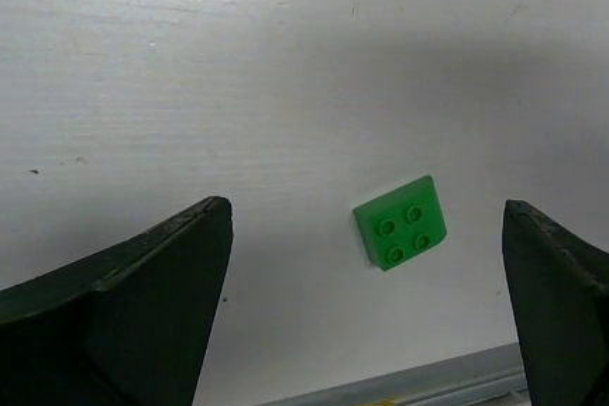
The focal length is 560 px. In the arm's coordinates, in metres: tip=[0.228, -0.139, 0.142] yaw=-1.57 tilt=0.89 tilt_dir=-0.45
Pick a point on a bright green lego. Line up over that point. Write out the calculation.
Bright green lego: at (402, 224)
Spot straight below the gripper: (248, 158)
Gap right in the image ~ 0.073 m
Gap up in the image ~ -0.037 m
Image right, in the arm's axes = (cos(yaw), sin(yaw)) = (cos(-1.57), sin(-1.57)) = (0.001, -1.000)
Image up, in the arm's axes = (-sin(yaw), cos(yaw)) = (1.000, 0.001)
Move = gap right * image right + gap up * image up = 0.073 * (0.001, -1.000) + (-0.037) * (1.000, 0.001) = (-0.037, -0.073) m
Target = tip + move = (0.228, -0.139) + (-0.037, -0.073) = (0.191, -0.212) m
Distance to move = sqrt((-0.037)**2 + (-0.073)**2) = 0.082 m
Lined up before moving (within 0.02 m)? 0.082 >= 0.02, so no
